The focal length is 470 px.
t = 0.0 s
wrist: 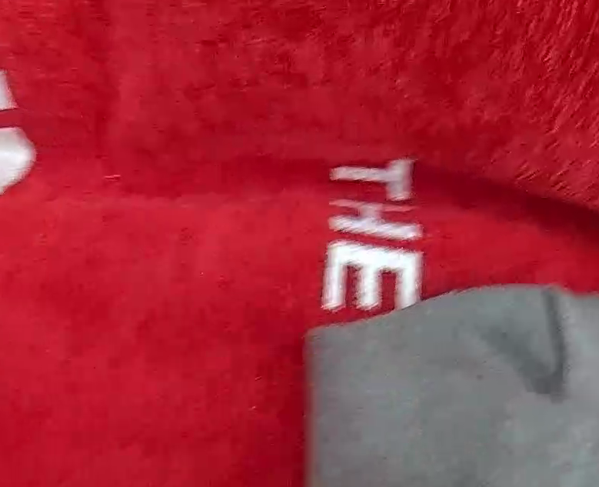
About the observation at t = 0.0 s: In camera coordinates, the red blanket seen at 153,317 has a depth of 0.17 m.
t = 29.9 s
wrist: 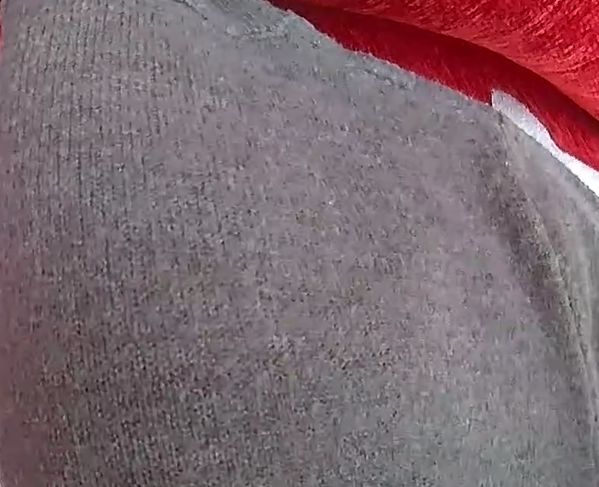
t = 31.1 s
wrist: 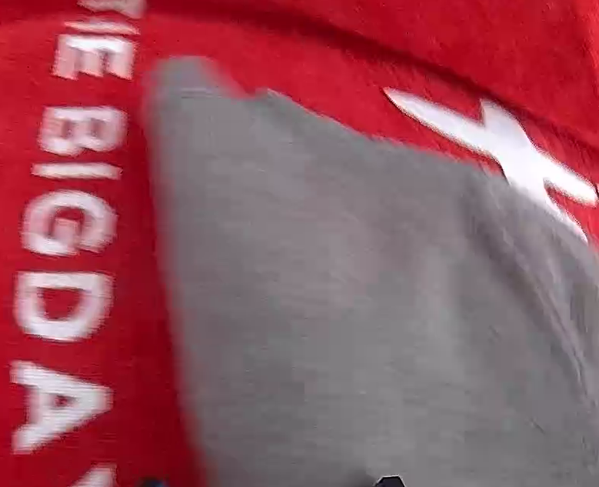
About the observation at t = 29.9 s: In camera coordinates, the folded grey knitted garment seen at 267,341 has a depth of 0.10 m.
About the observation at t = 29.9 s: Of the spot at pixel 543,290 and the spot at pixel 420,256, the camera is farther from the spot at pixel 543,290.
